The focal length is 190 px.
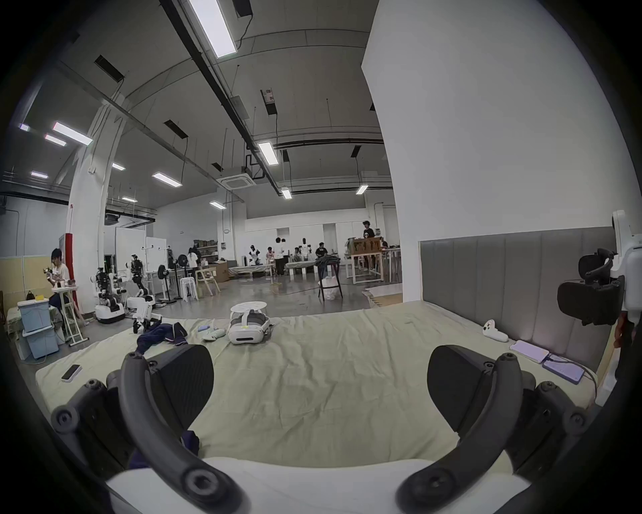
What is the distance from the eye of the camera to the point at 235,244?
7372 millimetres

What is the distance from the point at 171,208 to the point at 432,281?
10.563 meters

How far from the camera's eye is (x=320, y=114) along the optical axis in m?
4.917

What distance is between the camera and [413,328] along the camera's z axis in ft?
2.385

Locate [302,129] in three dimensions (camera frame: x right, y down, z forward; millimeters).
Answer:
(-639, -4286, 5397)

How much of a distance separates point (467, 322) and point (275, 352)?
32.88 inches

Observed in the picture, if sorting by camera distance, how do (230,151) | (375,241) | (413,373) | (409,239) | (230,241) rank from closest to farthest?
(413,373)
(409,239)
(375,241)
(230,151)
(230,241)

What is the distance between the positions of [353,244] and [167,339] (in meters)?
4.189

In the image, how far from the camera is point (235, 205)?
771.5 centimetres

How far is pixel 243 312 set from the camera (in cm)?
132.7

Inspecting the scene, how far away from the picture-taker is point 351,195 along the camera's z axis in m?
7.872

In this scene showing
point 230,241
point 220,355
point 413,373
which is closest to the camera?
point 413,373

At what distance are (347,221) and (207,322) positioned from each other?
700.9 centimetres

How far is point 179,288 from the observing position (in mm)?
3958

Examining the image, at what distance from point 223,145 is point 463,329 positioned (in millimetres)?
7785

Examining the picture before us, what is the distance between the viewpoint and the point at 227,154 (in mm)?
6071

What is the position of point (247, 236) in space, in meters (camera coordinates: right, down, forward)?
(-3.064, -0.904, 7.470)

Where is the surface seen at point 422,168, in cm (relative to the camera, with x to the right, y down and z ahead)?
(66.8, -59.1, 105.5)

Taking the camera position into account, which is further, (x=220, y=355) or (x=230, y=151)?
(x=230, y=151)

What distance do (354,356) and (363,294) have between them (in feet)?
9.582

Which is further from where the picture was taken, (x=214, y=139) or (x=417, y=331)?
(x=214, y=139)

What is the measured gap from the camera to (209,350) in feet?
2.122

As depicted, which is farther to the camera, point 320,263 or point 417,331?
point 320,263
